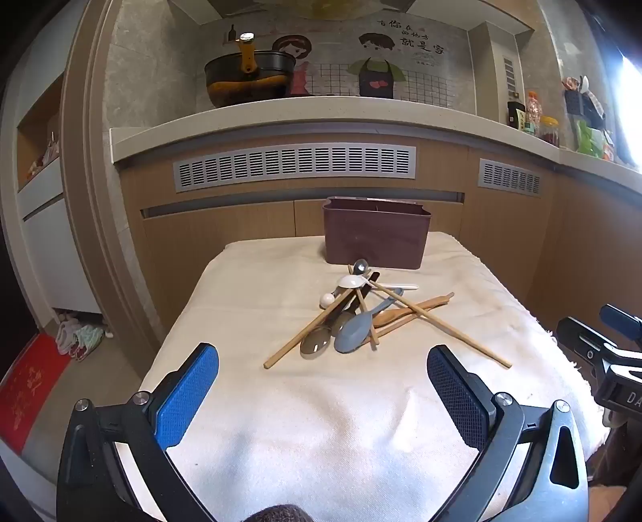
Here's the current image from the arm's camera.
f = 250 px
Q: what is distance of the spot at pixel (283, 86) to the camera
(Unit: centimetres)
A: 61.2
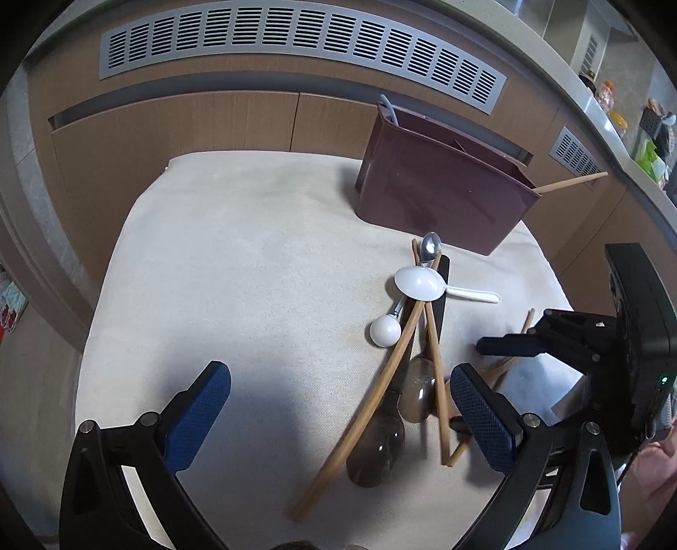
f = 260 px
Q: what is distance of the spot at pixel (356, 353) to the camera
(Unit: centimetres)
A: 17.1
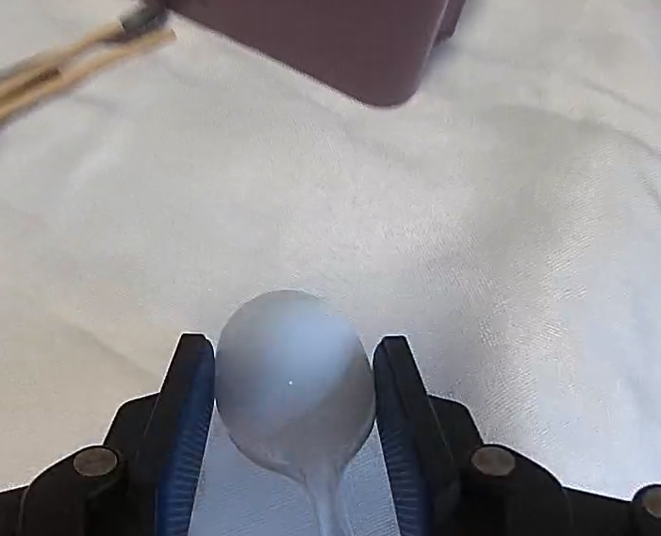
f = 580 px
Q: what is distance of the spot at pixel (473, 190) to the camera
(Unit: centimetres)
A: 22.1
